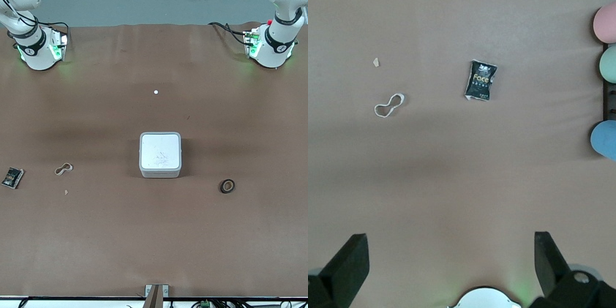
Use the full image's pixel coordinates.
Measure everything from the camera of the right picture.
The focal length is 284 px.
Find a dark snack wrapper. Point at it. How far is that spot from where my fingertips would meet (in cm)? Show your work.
Where the fingertips would meet: at (451, 237), depth ~ 16.4 cm
Dark snack wrapper: at (480, 79), depth ~ 59.4 cm
Ahead = object depth - fingertip depth = 59.4 - 16.4 = 43.0 cm
Right of the fingertips ~ 3.1 cm
Down from the fingertips ~ -17.3 cm
Straight-line distance = sqrt(ahead**2 + right**2 + down**2) = sqrt(43.0**2 + 3.1**2 + (-17.3)**2) = 46.5 cm
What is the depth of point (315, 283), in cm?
10.4
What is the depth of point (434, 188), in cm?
65.5
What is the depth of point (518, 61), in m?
0.593
